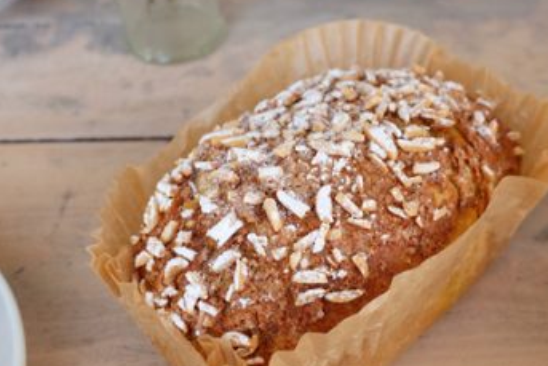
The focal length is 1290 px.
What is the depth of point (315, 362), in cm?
38.3
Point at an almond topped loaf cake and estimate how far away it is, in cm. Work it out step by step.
Position in the image: (315, 205)
Endpoints: (146, 298), (491, 109)
Size in pixels = √((491 - 146)² + (298 - 109)²) = 393 px
Real size ≈ 12.4 cm
Distance from the camera = focal length × real size / size in pixels = 1290 × 12.4 / 393 = 40.7 cm
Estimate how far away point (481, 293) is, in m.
0.45
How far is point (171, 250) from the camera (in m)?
0.41
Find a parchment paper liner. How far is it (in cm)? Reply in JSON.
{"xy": [406, 294], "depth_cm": 39.2}
